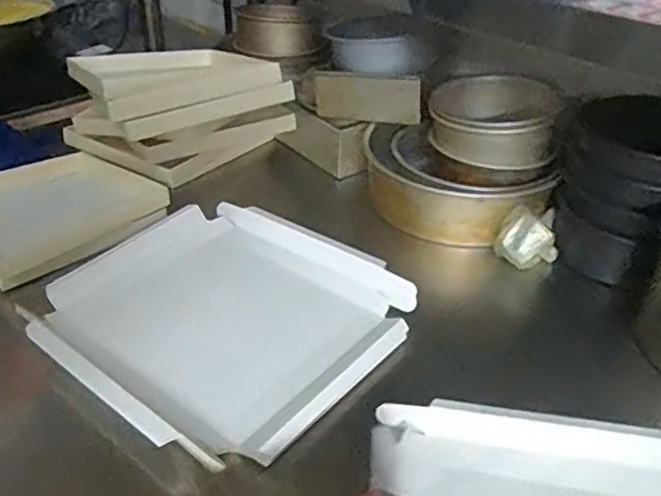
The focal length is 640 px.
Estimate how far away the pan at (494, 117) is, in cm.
83.4
